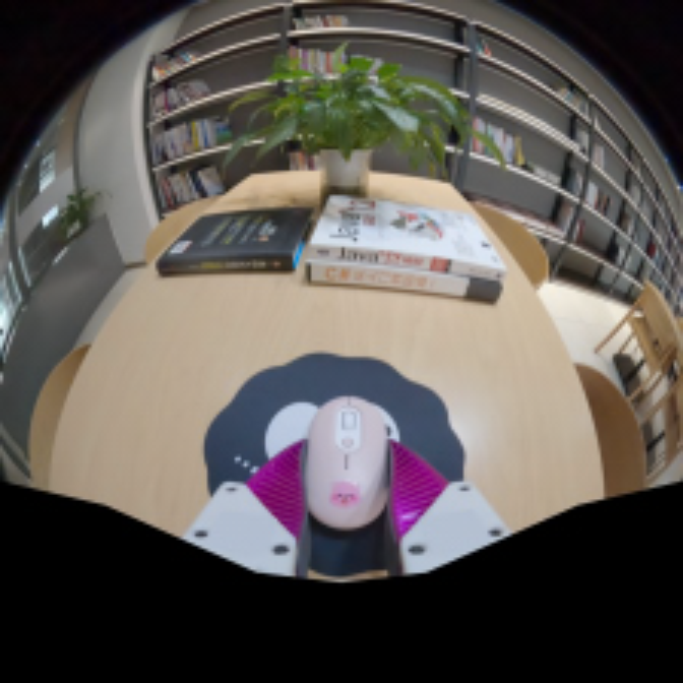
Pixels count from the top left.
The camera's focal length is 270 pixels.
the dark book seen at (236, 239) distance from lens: 14.8 in
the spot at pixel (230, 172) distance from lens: 65.9 in
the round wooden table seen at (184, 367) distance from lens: 10.0 in
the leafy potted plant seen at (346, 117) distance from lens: 11.3 in
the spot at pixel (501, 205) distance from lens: 60.5 in
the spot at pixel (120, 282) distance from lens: 70.0 in
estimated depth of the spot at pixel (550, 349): 11.0 in
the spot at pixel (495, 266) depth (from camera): 11.8 in
